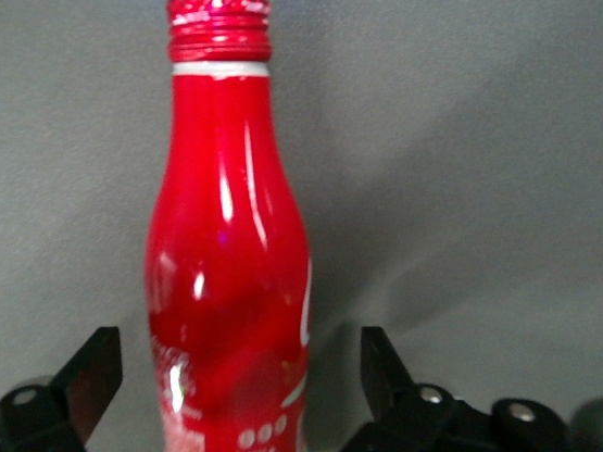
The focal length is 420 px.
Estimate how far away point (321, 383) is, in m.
0.165
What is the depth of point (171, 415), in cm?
12.7
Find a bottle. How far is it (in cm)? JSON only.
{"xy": [227, 264], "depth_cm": 11.3}
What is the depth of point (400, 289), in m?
0.154
